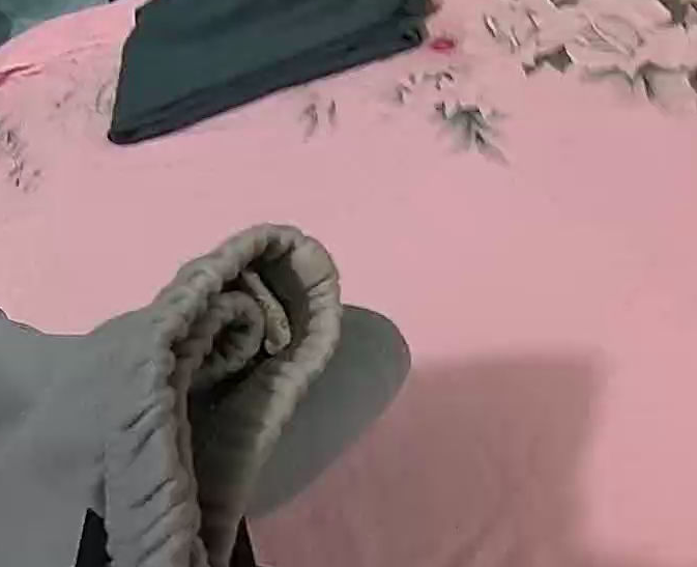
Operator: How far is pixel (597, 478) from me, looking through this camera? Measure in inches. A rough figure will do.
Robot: 8in
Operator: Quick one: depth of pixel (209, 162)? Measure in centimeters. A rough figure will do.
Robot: 42cm
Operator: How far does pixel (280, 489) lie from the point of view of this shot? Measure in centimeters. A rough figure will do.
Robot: 13cm
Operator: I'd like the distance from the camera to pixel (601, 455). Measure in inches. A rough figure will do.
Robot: 9in
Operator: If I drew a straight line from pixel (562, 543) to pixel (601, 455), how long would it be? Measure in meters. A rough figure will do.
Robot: 0.04m
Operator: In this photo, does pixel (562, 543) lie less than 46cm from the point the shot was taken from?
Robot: yes
